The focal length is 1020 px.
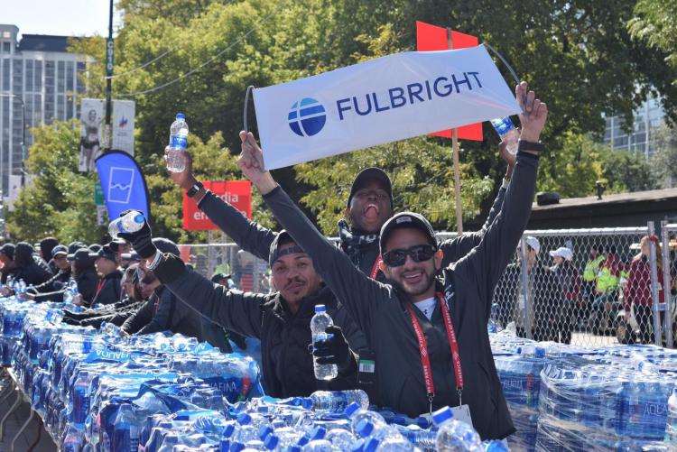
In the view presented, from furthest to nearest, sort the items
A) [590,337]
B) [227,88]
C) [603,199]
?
1. [227,88]
2. [603,199]
3. [590,337]

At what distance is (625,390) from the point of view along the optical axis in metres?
4.46

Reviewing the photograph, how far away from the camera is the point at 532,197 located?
165 inches

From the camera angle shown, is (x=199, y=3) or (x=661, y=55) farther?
(x=199, y=3)

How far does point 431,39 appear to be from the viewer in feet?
30.1

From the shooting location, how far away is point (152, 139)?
44.8 m

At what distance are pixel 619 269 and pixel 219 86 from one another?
3325 centimetres

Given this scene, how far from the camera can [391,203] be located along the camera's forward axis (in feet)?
20.0

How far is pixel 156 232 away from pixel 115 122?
1312 cm

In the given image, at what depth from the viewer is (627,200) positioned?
2427cm

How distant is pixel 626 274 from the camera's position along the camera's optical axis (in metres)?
11.3

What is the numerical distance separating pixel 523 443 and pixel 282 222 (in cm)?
193

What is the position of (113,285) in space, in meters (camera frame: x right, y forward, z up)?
(-2.74, 12.38, -0.73)

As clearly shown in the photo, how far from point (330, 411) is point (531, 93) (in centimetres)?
161

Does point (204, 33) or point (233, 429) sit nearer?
point (233, 429)

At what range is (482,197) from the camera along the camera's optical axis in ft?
74.5

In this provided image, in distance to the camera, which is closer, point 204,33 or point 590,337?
point 590,337

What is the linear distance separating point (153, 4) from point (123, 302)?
5066 centimetres

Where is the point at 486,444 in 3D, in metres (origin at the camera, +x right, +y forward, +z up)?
(0.46, 3.17, -0.68)

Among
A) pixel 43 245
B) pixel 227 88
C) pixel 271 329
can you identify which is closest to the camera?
pixel 271 329

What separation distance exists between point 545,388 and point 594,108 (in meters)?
25.0

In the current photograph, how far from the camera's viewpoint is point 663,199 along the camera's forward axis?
23250 mm

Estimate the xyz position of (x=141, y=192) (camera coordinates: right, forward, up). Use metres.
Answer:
(-2.80, 14.44, 0.47)
